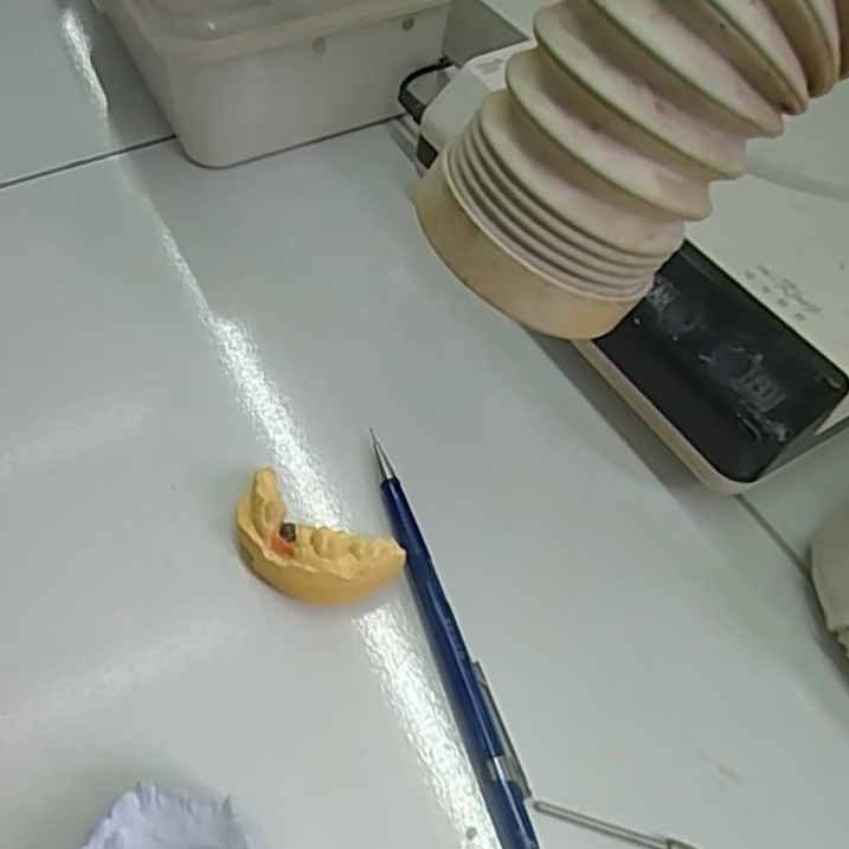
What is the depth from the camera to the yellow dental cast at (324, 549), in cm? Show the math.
Edge pixels: (241, 497), (392, 582)
True size parallel to the image plane ≈ 5.5 cm
Apparent size = √((392 − 241)² + (582 − 497)²) = 173 px
Focal length ≈ 770 px
Distance = focal length × true size / apparent size = 770 × 5.5 / 173 = 24.5 cm
